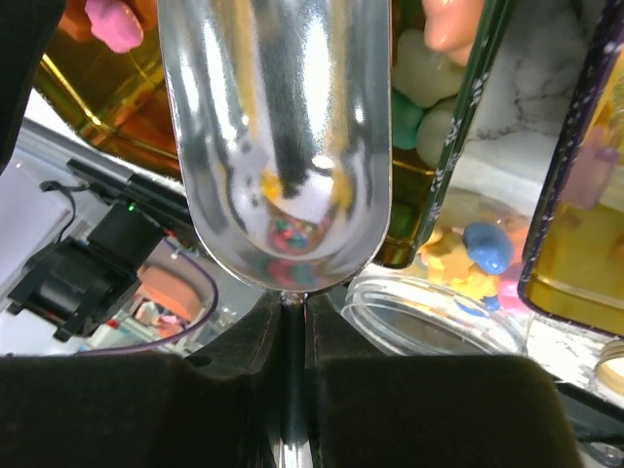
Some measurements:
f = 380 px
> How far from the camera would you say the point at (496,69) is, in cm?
around 11.9 cm
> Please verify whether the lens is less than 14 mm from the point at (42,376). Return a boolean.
false
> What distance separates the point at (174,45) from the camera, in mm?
around 98 mm
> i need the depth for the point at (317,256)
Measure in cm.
around 11.5 cm
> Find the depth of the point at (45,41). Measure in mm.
around 148 mm
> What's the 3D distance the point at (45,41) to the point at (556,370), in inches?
around 14.1 in
